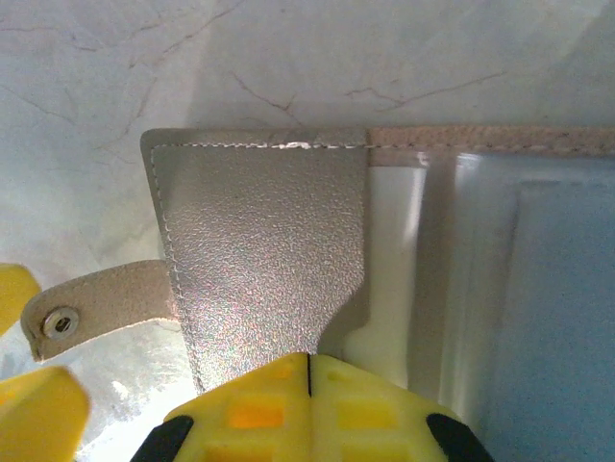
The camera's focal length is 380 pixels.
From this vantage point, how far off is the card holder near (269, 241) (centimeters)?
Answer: 8.8 cm
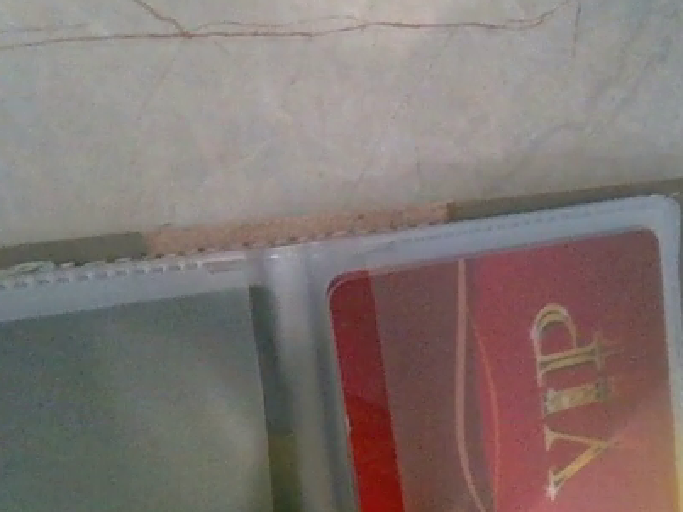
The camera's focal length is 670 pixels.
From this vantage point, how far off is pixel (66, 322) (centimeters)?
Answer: 8.4 cm
